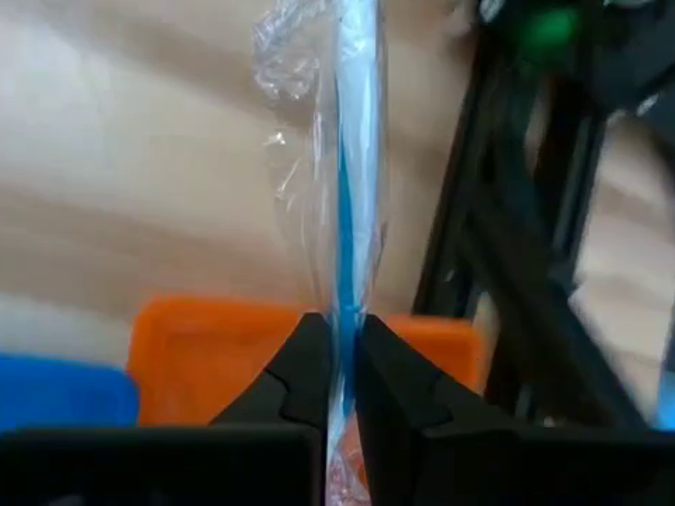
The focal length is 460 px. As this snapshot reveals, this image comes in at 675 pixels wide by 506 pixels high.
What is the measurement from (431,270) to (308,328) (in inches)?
4.97

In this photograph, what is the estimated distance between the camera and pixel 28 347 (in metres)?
0.148

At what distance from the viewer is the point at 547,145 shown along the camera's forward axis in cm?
23.3

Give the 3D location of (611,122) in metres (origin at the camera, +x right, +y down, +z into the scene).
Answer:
(0.134, -0.064, 0.237)

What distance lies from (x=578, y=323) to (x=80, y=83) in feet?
0.615

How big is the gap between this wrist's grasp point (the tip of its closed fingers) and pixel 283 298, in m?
0.083

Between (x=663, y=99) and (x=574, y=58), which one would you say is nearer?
(x=574, y=58)

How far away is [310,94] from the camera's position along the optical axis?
19.0 cm

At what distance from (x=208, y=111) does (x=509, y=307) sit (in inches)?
5.26

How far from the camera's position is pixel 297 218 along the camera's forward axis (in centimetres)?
19.1

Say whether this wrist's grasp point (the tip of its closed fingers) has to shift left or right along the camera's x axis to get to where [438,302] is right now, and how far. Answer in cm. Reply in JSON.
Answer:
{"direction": "right", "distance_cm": 4.3}

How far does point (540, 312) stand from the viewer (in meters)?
0.158

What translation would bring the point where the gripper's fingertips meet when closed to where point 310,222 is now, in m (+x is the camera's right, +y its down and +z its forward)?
(-0.013, -0.032, 0.083)

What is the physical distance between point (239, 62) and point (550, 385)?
16.0 centimetres

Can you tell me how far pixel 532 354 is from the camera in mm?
156

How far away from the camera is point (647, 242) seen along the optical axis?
29.2cm

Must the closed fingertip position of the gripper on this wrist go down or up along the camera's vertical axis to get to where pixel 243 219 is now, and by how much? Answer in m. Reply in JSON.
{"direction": "up", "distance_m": 0.032}

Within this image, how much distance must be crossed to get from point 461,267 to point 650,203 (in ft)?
0.546

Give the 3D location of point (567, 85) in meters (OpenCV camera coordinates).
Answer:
(0.109, -0.080, 0.227)

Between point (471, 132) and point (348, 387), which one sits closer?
point (348, 387)

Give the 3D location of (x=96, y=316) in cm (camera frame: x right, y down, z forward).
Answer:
(-8.7, 2.3, 15.8)

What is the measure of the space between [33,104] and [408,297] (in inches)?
6.65

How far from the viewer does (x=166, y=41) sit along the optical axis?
0.541 ft

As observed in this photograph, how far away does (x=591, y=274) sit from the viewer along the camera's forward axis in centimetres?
27.2

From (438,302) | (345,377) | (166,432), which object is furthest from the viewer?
(438,302)

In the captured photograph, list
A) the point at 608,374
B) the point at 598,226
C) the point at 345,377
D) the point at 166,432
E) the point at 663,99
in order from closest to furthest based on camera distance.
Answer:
the point at 166,432
the point at 345,377
the point at 608,374
the point at 663,99
the point at 598,226

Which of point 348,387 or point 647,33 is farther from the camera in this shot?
point 647,33
